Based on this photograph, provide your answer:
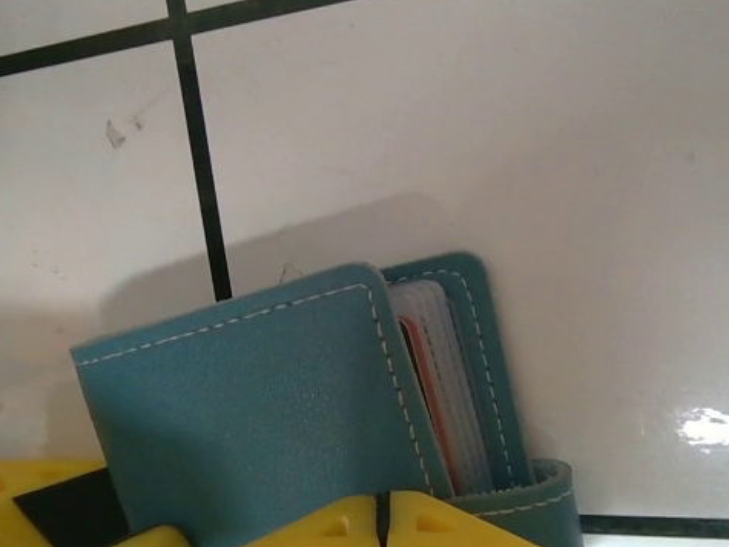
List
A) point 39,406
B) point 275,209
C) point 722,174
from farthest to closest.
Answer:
point 39,406
point 275,209
point 722,174

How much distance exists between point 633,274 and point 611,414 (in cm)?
2.5

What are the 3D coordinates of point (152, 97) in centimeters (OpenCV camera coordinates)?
(-4.1, -3.4, 12.0)

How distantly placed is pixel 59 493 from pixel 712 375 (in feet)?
0.418

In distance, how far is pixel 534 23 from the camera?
99 millimetres

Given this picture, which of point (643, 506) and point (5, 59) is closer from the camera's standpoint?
point (643, 506)

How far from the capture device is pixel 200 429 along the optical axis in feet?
0.357

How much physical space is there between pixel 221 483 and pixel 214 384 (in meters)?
0.019

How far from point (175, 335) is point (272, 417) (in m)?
0.023

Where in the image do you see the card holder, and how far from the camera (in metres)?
(249,392), 0.105 metres

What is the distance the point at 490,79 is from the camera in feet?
0.337

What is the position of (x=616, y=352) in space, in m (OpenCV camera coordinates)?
(0.044, 0.014, 0.104)

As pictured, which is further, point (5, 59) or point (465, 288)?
point (5, 59)

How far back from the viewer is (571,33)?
9.8cm

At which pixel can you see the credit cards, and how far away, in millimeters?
(424, 384), 102 millimeters

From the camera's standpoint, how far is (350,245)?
0.114m

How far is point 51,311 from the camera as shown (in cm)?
13.6

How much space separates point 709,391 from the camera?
0.101 meters

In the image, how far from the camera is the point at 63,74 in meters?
0.125
